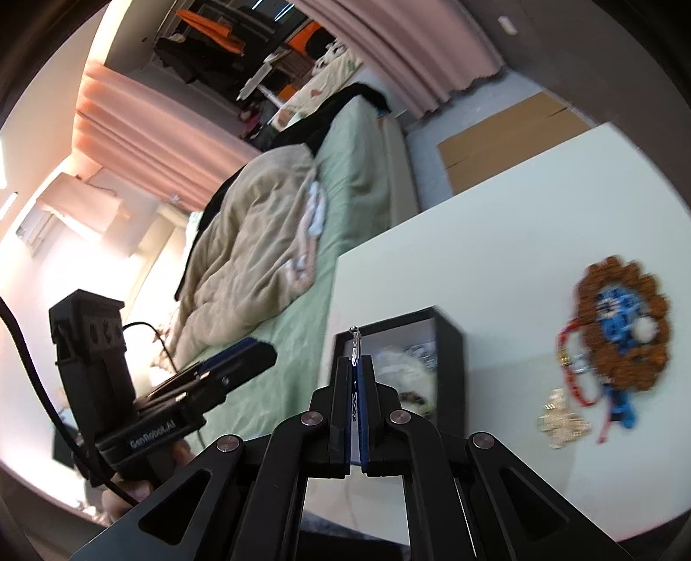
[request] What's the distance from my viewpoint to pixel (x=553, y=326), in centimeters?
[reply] The camera is 15.4 centimeters from pixel (x=553, y=326).
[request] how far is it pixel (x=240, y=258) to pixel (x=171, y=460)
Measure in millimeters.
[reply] 565 millimeters
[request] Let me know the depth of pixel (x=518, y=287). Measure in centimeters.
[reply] 19.2 centimeters, roughly.
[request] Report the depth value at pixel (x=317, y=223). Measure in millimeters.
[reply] Somewhere near 549 millimeters.
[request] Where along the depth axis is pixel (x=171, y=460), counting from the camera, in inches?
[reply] 5.0 inches, roughly.
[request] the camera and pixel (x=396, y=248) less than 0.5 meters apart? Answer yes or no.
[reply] yes
